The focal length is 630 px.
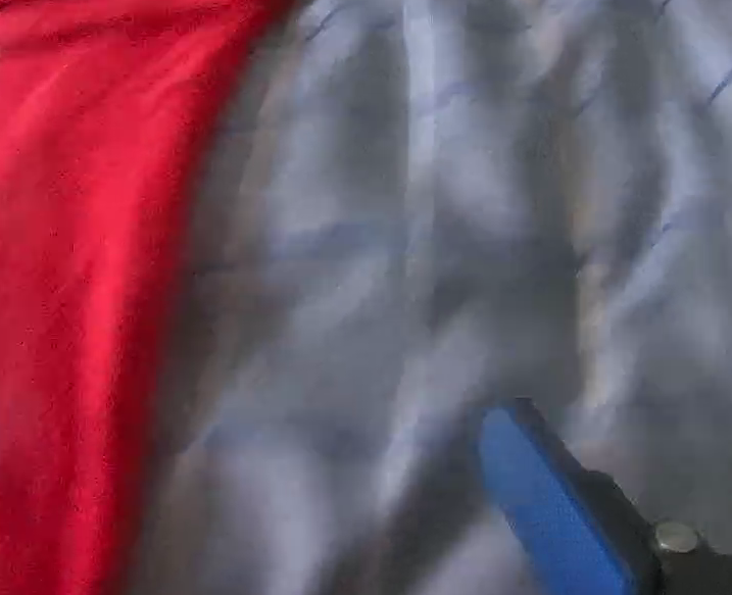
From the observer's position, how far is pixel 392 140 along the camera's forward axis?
0.181 meters

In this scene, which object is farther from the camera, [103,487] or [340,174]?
[340,174]

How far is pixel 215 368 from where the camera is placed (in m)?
0.154

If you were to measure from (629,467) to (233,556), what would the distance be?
91mm

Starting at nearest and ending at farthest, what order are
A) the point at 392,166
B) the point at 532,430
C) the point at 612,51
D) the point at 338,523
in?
1. the point at 532,430
2. the point at 338,523
3. the point at 392,166
4. the point at 612,51

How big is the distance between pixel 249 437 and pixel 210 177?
0.267 feet

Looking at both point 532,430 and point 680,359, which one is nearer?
point 532,430

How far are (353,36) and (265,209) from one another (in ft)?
0.269

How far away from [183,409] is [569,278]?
102 millimetres

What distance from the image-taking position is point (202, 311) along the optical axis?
0.531 ft

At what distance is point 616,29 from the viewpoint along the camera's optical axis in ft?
0.667

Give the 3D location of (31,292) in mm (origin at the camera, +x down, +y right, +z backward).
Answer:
(0, -97, -165)

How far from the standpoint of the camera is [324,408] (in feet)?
0.474

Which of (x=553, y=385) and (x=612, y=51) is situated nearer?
(x=553, y=385)

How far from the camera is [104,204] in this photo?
0.578 feet

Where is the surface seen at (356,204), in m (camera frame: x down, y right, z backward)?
(-0.025, -0.002, -0.169)

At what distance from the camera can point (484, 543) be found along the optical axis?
0.128 meters

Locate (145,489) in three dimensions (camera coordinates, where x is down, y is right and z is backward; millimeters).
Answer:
(49, -52, -144)

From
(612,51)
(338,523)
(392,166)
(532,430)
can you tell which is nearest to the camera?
(532,430)

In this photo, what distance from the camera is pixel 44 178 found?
185mm

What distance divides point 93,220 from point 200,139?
0.141 ft

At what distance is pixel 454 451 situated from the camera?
0.137 m

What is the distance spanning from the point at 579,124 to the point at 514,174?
0.035 meters
